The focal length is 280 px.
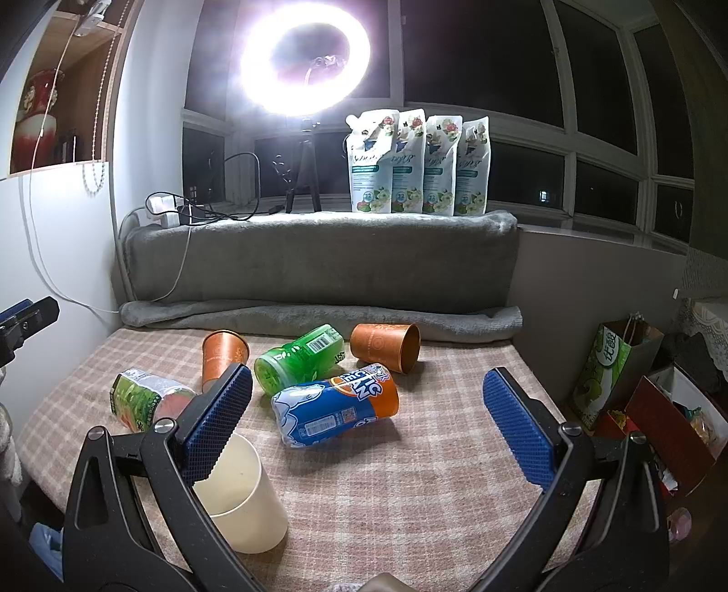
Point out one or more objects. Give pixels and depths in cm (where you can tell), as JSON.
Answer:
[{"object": "green bottle", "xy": [298, 358], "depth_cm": 32.6}, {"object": "blue-and-orange bottle", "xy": [335, 405], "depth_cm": 25.2}, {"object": "checked tablecloth", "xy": [410, 478], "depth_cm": 21.9}, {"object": "cream cup", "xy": [244, 492]}]

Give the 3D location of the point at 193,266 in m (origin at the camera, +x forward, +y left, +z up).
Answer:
(0.486, 0.343, 0.043)

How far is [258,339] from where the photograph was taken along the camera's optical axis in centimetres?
46.6

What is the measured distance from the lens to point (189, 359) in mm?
391

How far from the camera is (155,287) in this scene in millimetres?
505

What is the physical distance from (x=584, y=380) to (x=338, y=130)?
1256 millimetres

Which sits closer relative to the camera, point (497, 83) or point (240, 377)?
point (240, 377)

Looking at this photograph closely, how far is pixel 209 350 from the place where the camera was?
32.2cm

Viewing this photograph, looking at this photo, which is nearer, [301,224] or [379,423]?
[379,423]

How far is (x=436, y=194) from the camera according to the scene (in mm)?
539

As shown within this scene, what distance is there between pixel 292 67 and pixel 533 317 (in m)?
0.719

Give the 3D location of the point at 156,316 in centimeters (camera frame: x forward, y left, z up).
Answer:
(46.3, 43.4, -5.9)

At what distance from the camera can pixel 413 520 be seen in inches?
6.85

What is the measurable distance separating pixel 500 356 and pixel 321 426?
30.2 centimetres

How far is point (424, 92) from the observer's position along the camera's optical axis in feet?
3.233

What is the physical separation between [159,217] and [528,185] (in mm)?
1432

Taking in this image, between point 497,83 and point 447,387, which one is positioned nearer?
point 447,387

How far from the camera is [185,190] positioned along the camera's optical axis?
838mm
